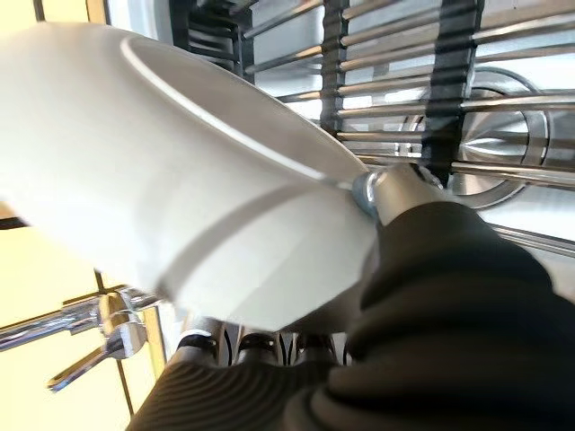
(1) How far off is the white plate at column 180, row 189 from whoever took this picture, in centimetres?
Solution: 7.1 cm
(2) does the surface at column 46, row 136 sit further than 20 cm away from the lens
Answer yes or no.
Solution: No
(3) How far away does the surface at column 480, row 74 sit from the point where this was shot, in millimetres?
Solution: 148 mm
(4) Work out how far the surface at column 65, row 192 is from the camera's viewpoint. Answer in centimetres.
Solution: 6.7 cm
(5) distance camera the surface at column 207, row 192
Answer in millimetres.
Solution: 72 mm
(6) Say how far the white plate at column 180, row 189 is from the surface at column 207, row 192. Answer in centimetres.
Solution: 0.7 cm
